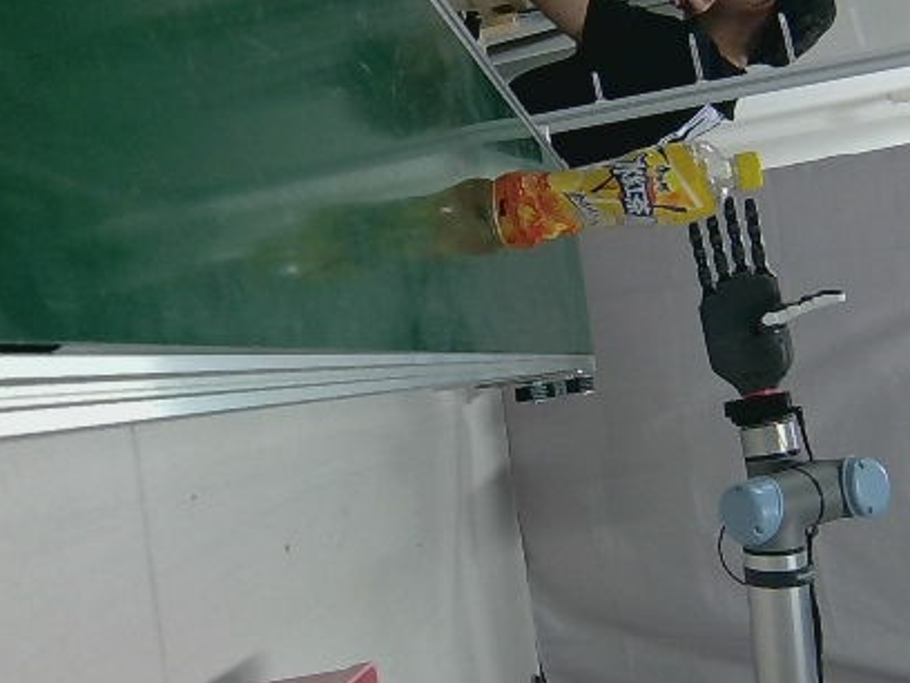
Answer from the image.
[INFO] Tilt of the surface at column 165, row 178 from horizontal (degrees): 0
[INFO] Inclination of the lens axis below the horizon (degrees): 12
